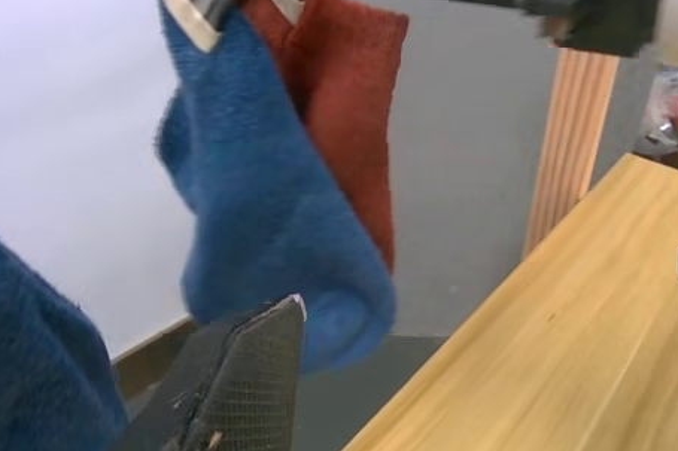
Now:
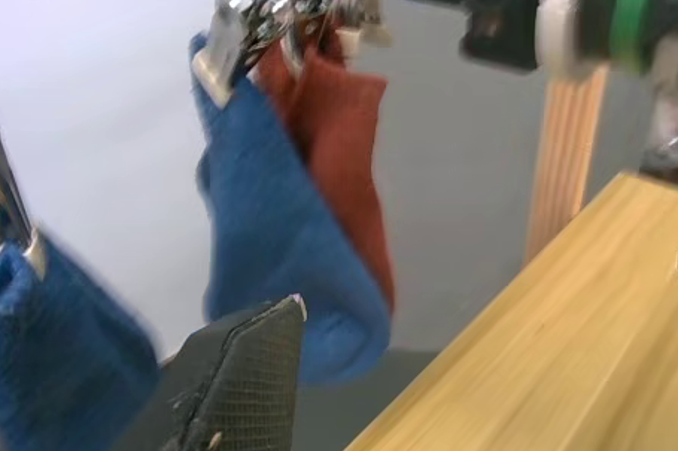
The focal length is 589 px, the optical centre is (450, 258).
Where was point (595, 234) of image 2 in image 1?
[605, 218]
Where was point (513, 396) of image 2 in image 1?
[526, 389]
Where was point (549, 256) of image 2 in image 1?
[557, 240]
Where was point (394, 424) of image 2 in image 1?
[399, 419]
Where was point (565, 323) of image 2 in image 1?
[578, 311]
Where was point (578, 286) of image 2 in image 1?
[590, 272]
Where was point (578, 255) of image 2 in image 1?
[589, 239]
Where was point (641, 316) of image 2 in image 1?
[657, 304]
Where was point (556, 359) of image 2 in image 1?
[570, 349]
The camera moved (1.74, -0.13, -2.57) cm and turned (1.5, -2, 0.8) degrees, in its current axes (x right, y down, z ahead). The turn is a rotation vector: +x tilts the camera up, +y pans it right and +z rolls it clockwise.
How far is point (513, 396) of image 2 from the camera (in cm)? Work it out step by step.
Same point in image 1: (526, 389)
Lens distortion: small
With the camera's turn undone = (526, 389) rotated by (-1.5, 2, -0.8) degrees = (550, 405)
Disparity in x = 550 - 513 = 37 px
Pixels from centre = 550 - 450 = 100 px
Depth = (focal length · move right - pixels from centre · move ahead) / disparity = (589 · 1.74 - 100 · (-2.57)) / 37 = (1024.86 - (-257)) / 37 = 1281.86 / 37 = 34.6 cm
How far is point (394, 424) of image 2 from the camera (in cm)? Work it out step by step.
Same point in image 1: (399, 419)
Lens distortion: small
With the camera's turn undone = (399, 419) rotated by (-1.5, 2, -0.8) degrees = (422, 436)
Disparity in x = 422 - 394 = 28 px
Pixels from centre = 422 - 450 = -28 px
Depth = (focal length · move right - pixels from centre · move ahead) / disparity = (589 · 1.74 - (-28) · (-2.57)) / 28 = (1024.86 - 71.96) / 28 = 952.9 / 28 = 34.0 cm
